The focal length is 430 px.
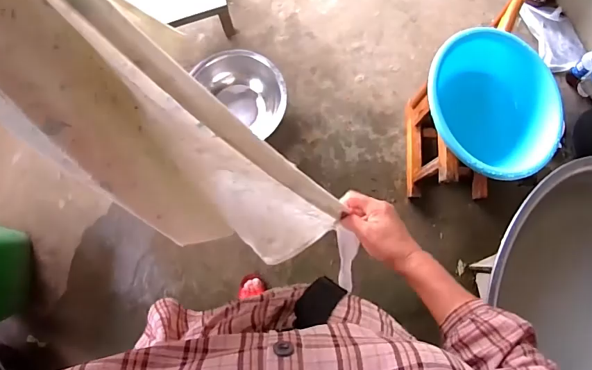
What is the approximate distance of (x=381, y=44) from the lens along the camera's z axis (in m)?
1.483

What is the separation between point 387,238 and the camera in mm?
527

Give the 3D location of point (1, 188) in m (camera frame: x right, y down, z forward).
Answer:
(-1.150, 0.037, 1.388)

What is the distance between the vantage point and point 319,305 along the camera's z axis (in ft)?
1.222

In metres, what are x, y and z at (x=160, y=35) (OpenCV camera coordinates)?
(-0.152, -0.166, 0.440)

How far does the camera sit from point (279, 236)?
2.421ft

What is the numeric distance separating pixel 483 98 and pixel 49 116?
96.2 centimetres

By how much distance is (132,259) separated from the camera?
1.354m

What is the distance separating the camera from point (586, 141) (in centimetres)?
134.6

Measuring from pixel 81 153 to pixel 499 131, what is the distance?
0.931 metres

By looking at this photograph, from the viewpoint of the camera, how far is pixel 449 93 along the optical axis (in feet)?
2.960

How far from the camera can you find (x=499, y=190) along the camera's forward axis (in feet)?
4.246

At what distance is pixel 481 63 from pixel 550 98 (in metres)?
0.199

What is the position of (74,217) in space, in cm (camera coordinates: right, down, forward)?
(-78.0, 12.5, 136.5)

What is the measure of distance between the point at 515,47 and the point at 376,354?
945mm

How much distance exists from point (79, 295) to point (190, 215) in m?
1.070

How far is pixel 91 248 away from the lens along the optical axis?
1.352 meters
